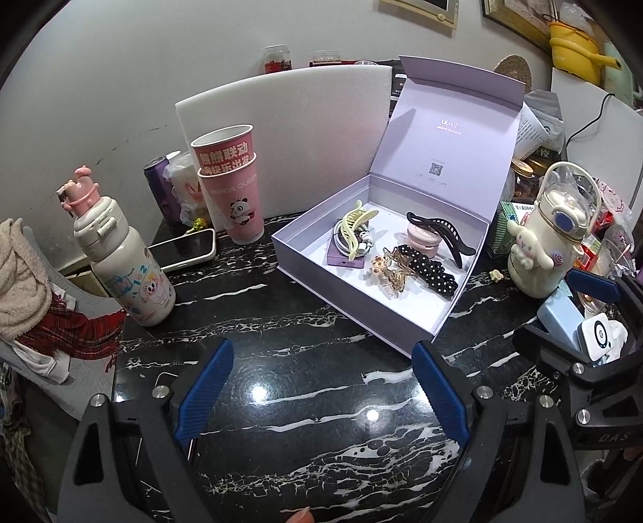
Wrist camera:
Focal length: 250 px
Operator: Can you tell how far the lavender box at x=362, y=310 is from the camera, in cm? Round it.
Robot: 26 centimetres.
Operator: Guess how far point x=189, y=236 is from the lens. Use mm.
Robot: 388 millimetres.
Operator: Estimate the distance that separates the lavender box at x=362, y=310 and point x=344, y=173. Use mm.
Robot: 256 millimetres.
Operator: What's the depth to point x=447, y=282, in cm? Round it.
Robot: 28 centimetres.
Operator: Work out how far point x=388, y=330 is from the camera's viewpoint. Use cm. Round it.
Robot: 24 centimetres.
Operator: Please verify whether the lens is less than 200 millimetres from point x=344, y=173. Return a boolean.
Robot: False
